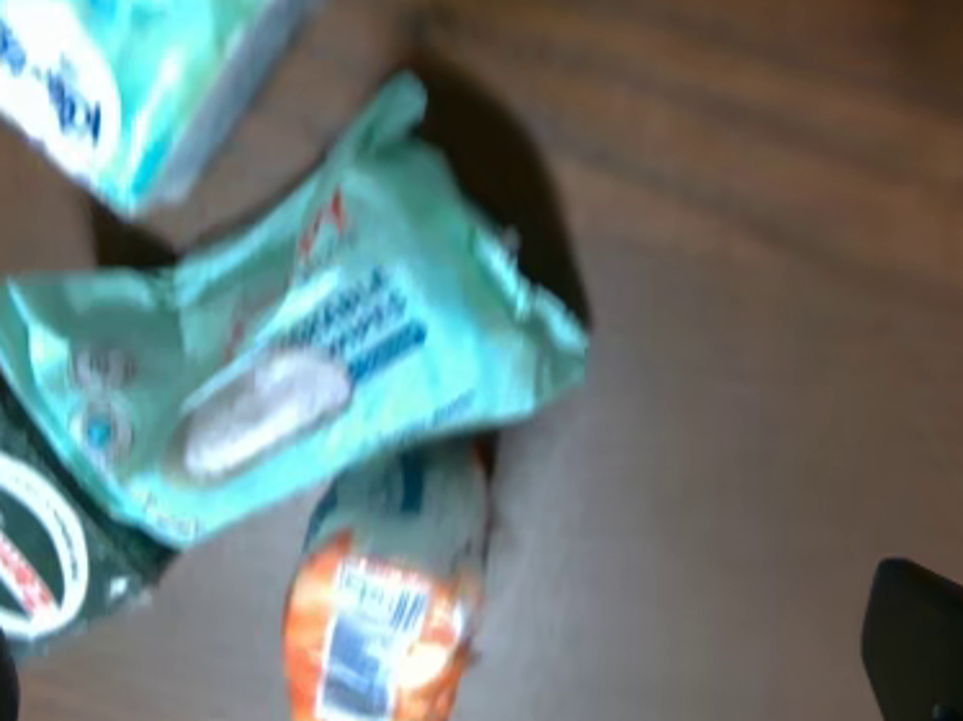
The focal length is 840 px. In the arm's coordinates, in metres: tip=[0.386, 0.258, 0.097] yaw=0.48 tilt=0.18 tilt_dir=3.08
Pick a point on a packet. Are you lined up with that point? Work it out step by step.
Packet: pixel (348, 336)
Spot straight below the gripper: (472, 406)
Gap right in the image ≈ -0.023 m
Gap up in the image ≈ 0.016 m
Image right, in the arm's axes = (cos(yaw), sin(yaw)) = (cos(0.48), sin(0.48)) = (0.887, 0.462)
Image up, in the arm's axes = (-sin(yaw), cos(yaw)) = (-0.462, 0.887)
Move = gap right × image right + gap up × image up = -0.023 × (0.887, 0.462) + 0.016 × (-0.462, 0.887) = (-0.028, 0.004) m
New position = tip + move = (0.386, 0.258) + (-0.028, 0.004) = (0.358, 0.262) m
Distance to move = √((-0.028)² + 0.004²) = 0.028 m
Lined up (within 0.02 m)? 0.028 ≥ 0.02, so no
